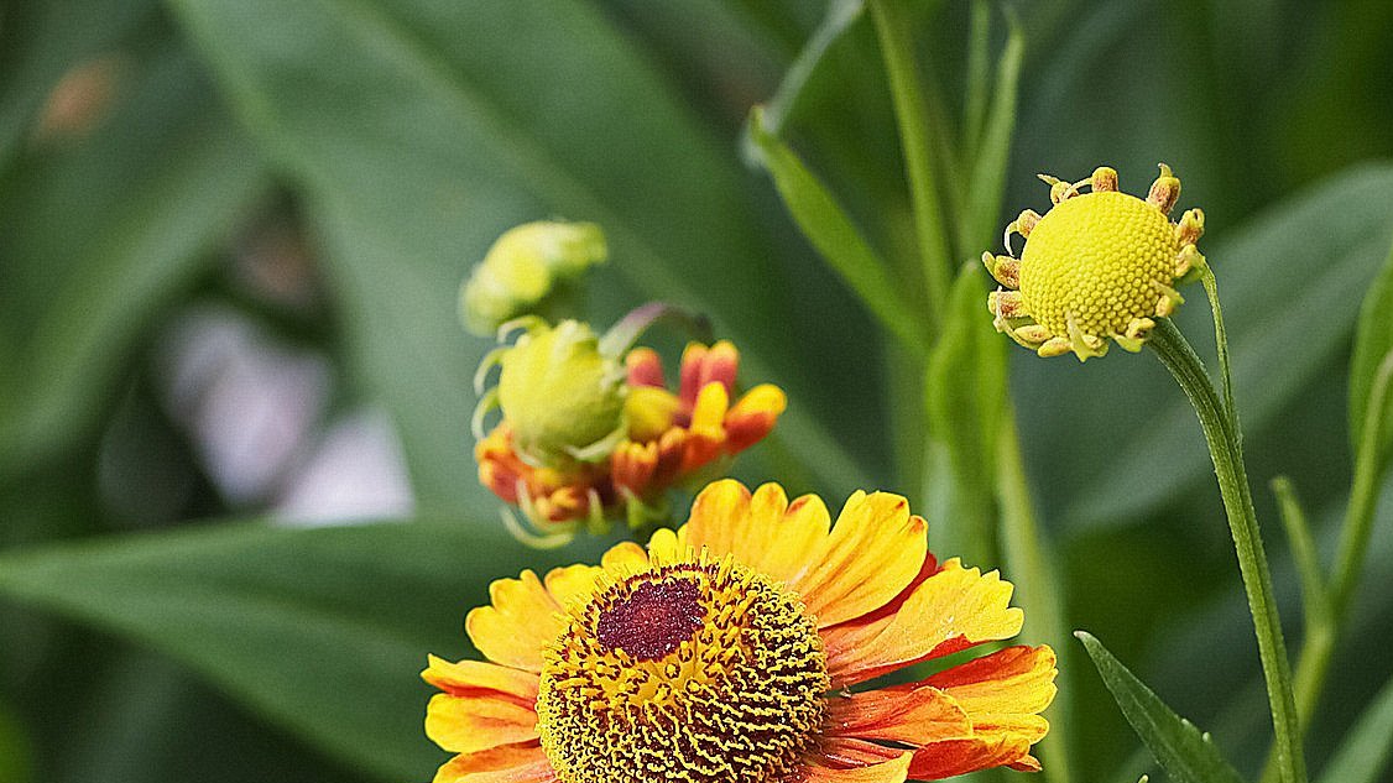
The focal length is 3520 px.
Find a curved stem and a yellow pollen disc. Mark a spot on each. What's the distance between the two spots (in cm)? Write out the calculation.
Curved stem: pixel (1271, 656), depth ≈ 22.6 cm
Yellow pollen disc: pixel (683, 692), depth ≈ 24.6 cm
Gap in the image plane ≈ 3.8 cm
Depth gap = 24.6 − 22.6 = 2.0 cm
Straight-line distance = √(gap in the image plane² + depth gap²) = √(3.8² + 2.0²) = 4.3 cm
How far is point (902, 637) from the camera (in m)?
0.251
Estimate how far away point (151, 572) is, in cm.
34.7
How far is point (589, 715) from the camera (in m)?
0.250
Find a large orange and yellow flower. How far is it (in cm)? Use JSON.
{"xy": [720, 742], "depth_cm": 25.1}
